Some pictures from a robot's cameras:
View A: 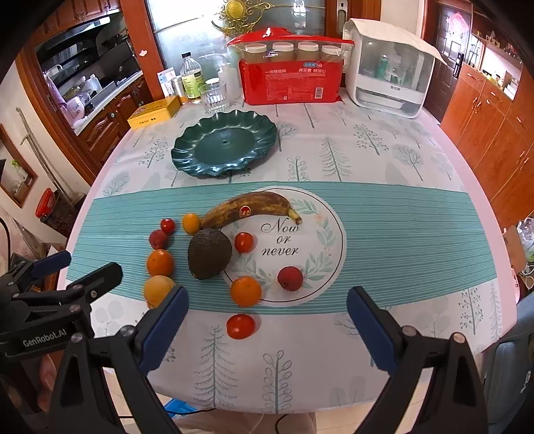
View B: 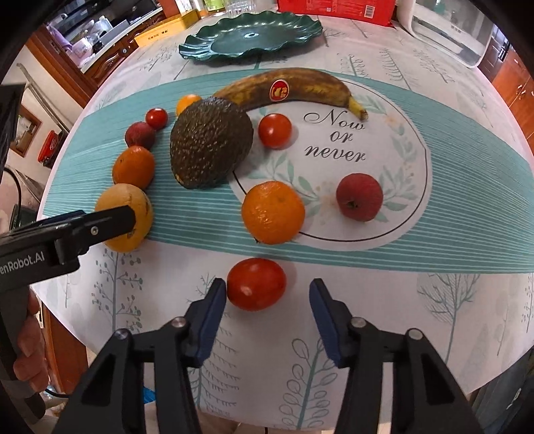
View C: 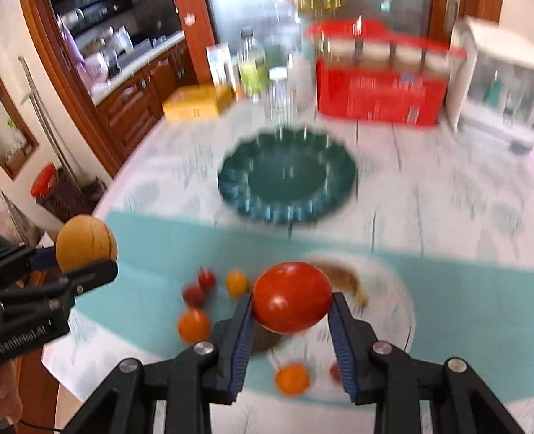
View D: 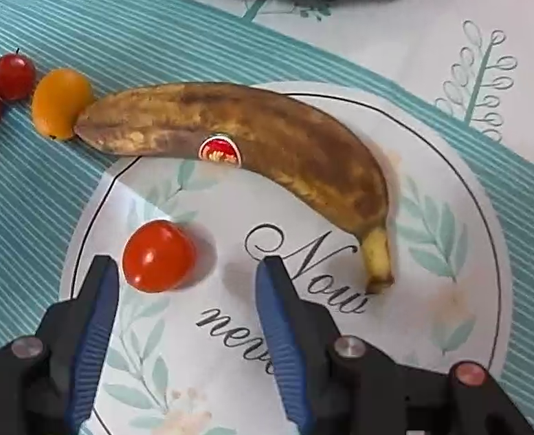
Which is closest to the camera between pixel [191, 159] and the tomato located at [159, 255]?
the tomato located at [159, 255]
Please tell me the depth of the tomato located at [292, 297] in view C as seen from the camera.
~101 mm
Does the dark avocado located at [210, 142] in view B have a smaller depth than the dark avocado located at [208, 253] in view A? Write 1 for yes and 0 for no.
1
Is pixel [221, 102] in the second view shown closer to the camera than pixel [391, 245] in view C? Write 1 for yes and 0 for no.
1
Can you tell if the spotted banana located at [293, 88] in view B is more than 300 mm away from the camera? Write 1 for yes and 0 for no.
0
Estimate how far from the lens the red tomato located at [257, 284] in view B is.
~114 mm
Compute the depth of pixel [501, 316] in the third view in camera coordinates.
~240 mm
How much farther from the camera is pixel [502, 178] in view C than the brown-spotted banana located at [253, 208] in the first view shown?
69 mm
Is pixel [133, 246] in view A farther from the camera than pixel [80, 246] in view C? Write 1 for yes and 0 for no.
1
